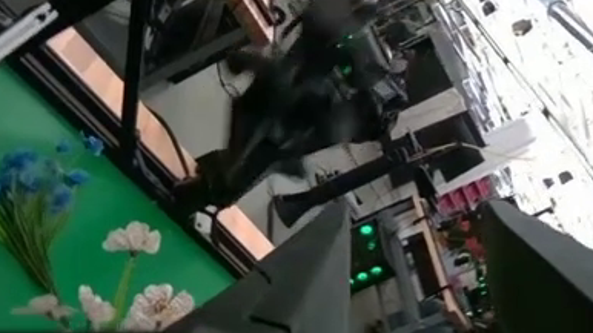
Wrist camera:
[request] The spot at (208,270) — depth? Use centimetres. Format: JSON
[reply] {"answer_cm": 95.1}
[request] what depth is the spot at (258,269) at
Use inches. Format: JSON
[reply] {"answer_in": 2.9}
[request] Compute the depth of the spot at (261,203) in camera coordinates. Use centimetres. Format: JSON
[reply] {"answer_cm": 361.2}
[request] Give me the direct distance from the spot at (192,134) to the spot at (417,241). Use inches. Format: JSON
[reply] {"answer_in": 91.5}
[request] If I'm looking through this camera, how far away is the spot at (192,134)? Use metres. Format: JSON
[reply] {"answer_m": 3.074}
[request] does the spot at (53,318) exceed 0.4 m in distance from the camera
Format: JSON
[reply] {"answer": true}
